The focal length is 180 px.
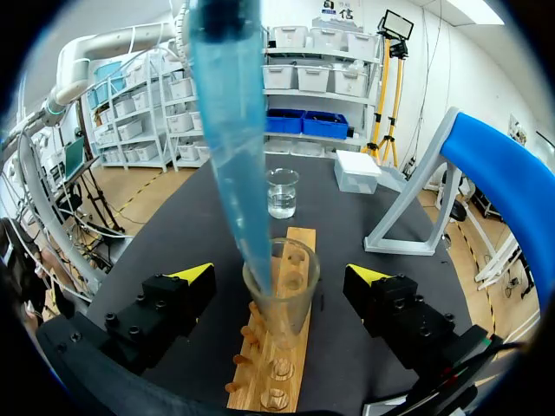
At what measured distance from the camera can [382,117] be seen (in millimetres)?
1774

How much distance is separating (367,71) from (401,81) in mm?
498

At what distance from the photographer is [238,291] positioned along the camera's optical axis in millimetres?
241

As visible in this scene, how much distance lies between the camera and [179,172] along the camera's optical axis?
2184mm

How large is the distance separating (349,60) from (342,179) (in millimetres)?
1708

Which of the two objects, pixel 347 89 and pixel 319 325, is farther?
pixel 347 89

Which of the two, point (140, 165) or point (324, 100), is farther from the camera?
point (140, 165)

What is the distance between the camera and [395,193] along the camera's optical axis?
1.472 ft

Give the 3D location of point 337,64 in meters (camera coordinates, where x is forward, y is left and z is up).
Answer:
(1.165, -0.476, 1.162)

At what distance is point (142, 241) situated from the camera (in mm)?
300

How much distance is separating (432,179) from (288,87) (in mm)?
2365

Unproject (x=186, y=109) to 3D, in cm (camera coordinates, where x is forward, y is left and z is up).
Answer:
(214.6, 136.4, 134.2)

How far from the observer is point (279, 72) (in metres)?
1.30

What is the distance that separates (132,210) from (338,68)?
97.70 inches

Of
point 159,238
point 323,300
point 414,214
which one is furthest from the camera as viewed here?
point 414,214

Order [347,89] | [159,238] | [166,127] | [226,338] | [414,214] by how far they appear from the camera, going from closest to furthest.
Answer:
[226,338] → [159,238] → [414,214] → [347,89] → [166,127]

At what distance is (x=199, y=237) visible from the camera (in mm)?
324

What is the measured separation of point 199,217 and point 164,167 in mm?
2400

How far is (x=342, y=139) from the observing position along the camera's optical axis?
5.135ft

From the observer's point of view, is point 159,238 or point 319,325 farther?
point 159,238

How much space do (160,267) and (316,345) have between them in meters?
0.28

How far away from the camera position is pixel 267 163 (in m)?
0.59

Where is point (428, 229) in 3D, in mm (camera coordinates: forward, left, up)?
(331, -355, -64)
